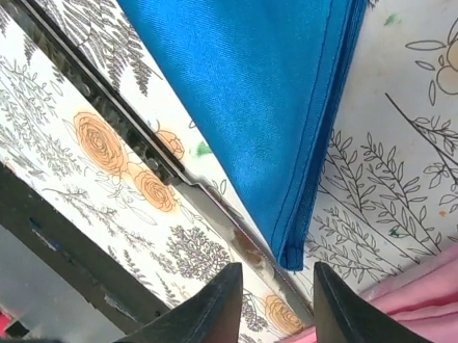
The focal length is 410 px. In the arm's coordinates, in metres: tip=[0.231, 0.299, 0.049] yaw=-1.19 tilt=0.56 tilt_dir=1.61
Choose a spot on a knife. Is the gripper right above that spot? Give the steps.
Knife: pixel (18, 3)
Going straight down, the gripper lands at: (321, 217)
Gap right in the picture: about -0.149 m
Gap up in the picture: about 0.069 m
Picture right, in the arm's axes = (cos(yaw), sin(yaw)) = (cos(-1.19), sin(-1.19)) = (0.372, -0.928)
Picture up, in the arm's axes = (-sin(yaw), cos(yaw)) = (0.928, 0.372)
Move = gap right * picture right + gap up * picture up = -0.149 * (0.372, -0.928) + 0.069 * (0.928, 0.372) = (0.009, 0.164) m
New position = tip + move = (0.231, 0.299) + (0.009, 0.164) = (0.240, 0.463) m
Length of the move = sqrt(0.009^2 + 0.164^2) = 0.164 m
Lined up (within 0.02 m)? 0.164 >= 0.02, so no
